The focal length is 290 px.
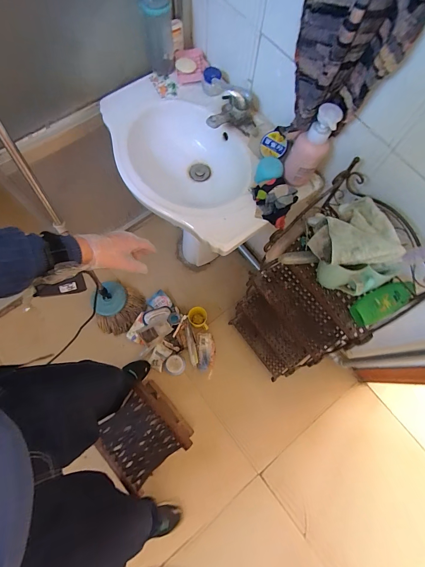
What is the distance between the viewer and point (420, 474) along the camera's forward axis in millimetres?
1248

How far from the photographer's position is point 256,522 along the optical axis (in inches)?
49.73

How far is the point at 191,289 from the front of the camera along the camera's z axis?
1426mm

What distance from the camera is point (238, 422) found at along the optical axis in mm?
1333

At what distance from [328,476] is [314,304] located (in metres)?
0.982

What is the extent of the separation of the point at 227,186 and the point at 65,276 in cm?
55.8

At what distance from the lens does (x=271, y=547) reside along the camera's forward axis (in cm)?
120.0

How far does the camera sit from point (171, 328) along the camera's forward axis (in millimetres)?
1197

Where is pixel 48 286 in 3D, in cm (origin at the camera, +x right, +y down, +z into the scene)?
(-25.1, 0.4, 44.8)

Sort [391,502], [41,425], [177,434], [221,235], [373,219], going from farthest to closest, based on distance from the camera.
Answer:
[391,502] > [177,434] > [221,235] > [373,219] > [41,425]

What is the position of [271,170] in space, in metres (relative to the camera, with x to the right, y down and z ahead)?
(0.142, -0.274, 0.706)

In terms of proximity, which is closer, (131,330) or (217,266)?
(131,330)

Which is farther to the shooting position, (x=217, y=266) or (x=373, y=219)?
(x=217, y=266)

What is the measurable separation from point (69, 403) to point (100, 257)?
1.128 ft

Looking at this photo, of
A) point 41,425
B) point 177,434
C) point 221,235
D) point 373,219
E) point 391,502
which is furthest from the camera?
point 391,502

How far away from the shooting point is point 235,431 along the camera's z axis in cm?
131.4

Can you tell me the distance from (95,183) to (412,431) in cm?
197.9

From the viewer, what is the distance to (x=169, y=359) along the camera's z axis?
47.06 inches

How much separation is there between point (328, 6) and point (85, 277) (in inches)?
48.31

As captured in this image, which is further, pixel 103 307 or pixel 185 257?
pixel 185 257

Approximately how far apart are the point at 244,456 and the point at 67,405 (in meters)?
0.905

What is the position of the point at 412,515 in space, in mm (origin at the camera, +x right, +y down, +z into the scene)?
(807, 938, 1179)

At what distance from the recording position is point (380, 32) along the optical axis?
0.465 metres
